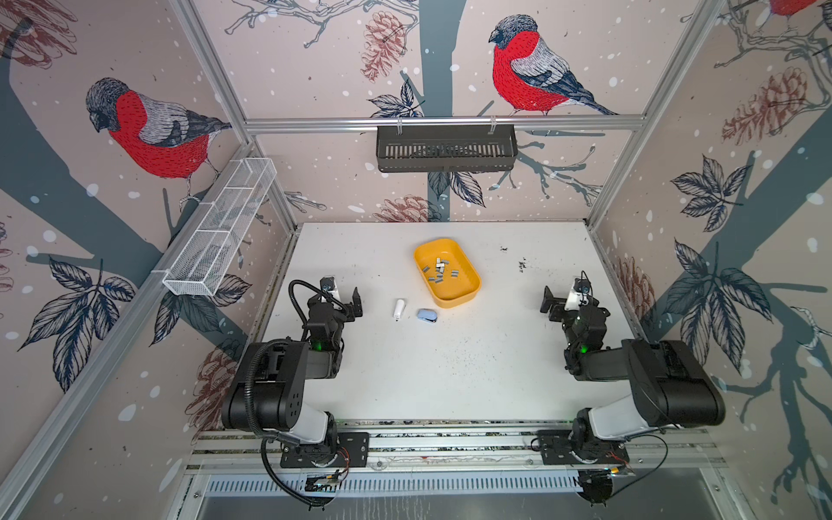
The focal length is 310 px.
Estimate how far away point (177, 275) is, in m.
0.668
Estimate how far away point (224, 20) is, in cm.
76.1
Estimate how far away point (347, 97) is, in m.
0.912
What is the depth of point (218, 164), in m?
0.875
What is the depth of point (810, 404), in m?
0.548
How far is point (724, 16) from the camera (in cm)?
70.9
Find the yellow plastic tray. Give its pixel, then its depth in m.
(450, 277), 1.078 m
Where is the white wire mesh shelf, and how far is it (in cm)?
(200, 265), 71.9 cm
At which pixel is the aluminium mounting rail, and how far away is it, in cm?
(485, 456), 74.3 cm
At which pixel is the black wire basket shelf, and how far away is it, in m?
(410, 151), 1.081 m
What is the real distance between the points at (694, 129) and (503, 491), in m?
0.959
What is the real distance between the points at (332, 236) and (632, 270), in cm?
105.9
